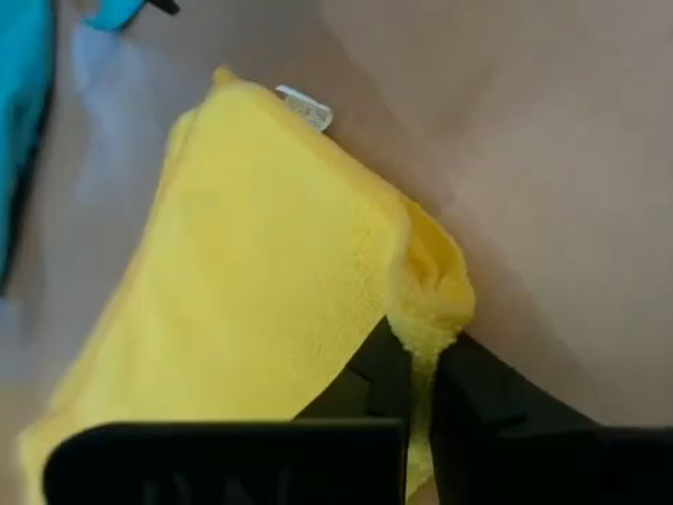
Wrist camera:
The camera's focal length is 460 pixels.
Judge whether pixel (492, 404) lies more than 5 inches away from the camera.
no

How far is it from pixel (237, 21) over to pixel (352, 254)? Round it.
4 inches

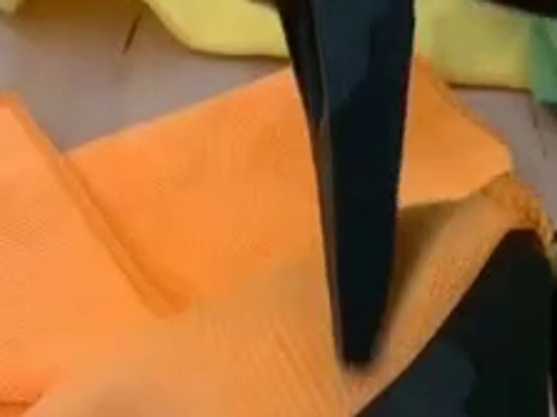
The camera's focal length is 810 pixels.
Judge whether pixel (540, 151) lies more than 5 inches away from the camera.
yes

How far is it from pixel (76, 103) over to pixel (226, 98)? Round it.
2 inches

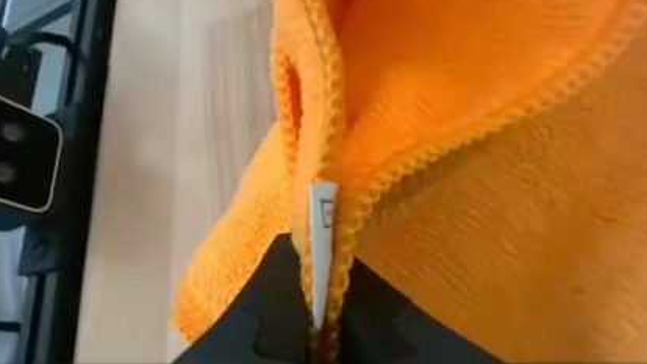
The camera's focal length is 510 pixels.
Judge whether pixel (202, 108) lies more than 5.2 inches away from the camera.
yes

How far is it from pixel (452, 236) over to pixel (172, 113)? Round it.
5 inches

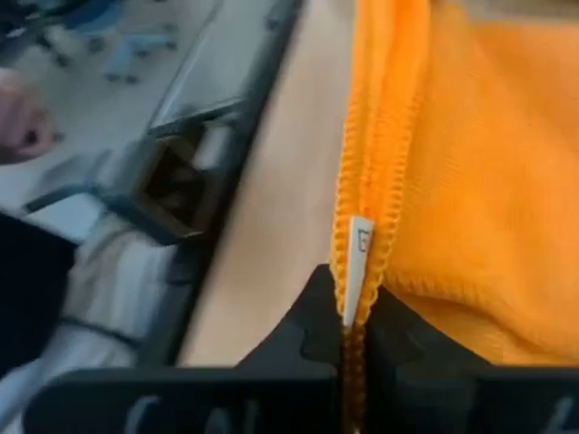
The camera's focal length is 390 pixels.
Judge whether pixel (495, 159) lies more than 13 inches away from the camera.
no

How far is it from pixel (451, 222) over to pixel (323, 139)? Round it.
4 inches

